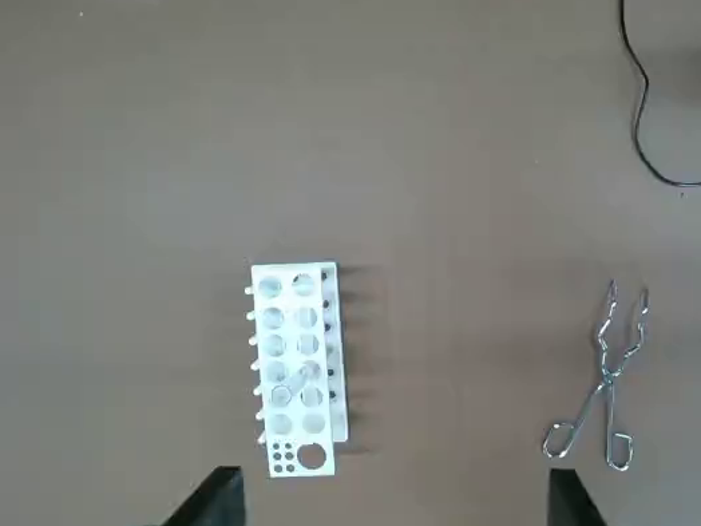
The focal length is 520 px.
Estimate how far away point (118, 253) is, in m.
0.614
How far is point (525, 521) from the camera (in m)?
0.661
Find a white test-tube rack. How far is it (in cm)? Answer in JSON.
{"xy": [298, 367], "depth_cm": 53.5}
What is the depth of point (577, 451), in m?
0.646
